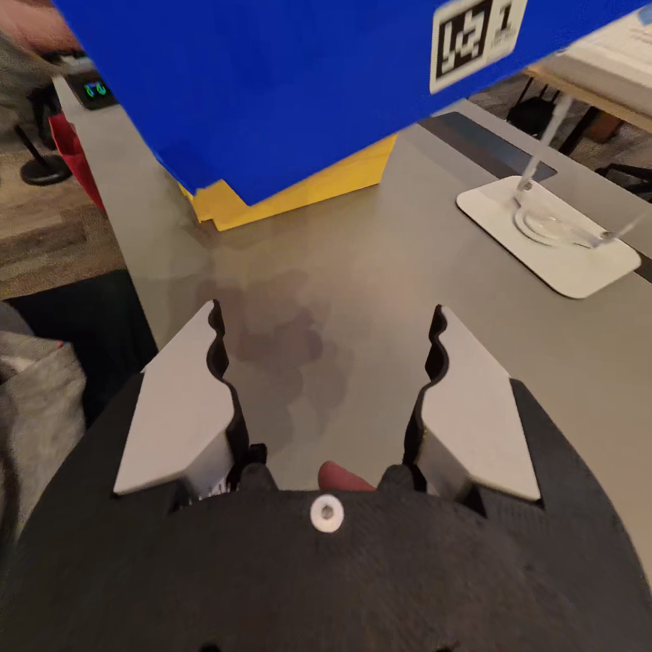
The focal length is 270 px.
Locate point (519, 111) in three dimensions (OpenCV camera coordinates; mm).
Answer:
(1392, -1543, 1965)

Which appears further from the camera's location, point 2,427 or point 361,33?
point 2,427

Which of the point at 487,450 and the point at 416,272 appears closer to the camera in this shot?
the point at 487,450

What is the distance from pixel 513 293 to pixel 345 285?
0.211 metres

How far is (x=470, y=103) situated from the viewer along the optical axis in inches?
24.14

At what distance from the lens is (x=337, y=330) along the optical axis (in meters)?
0.301

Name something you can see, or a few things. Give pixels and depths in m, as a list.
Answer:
- blue bin [268,95]: 0.117 m
- grey table [370,268]: 0.350 m

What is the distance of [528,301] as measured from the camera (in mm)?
336

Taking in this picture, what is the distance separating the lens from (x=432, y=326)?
0.126 metres

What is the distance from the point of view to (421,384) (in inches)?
10.83

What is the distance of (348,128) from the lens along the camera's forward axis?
0.454 ft

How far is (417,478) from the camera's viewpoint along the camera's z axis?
0.695 ft

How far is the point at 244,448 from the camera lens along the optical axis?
7.8 cm

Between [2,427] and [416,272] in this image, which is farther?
[416,272]

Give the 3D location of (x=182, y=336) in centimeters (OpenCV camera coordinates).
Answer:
(-5.3, 0.4, 10.1)

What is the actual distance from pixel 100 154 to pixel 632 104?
67.8 centimetres

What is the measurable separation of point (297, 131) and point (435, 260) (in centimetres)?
28.0

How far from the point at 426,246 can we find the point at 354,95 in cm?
28.0
